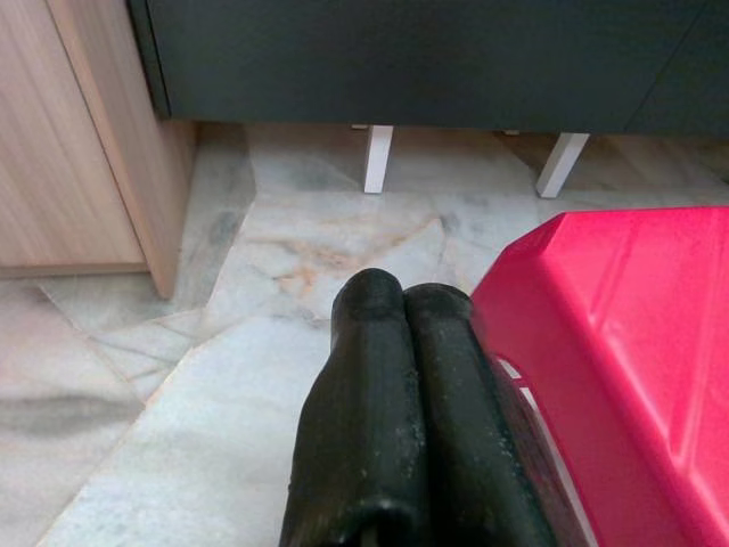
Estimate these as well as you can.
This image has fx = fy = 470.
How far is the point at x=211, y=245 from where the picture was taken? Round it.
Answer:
around 82 cm
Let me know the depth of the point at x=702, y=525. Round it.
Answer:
around 18 cm
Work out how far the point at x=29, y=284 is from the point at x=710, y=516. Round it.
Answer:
around 86 cm
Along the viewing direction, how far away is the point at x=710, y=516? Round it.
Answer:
around 18 cm
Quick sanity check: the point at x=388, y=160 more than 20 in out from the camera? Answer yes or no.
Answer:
yes
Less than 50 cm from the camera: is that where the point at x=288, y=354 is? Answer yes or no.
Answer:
no
